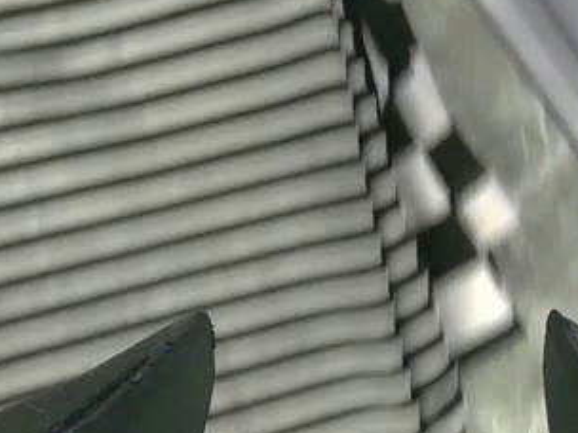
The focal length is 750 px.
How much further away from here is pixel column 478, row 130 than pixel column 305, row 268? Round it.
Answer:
approximately 3 cm
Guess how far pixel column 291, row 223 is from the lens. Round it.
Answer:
approximately 20 cm
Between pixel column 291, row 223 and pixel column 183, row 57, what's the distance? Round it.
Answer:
approximately 5 cm
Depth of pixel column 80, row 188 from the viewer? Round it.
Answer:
approximately 20 cm
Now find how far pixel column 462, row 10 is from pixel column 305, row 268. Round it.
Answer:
approximately 10 cm
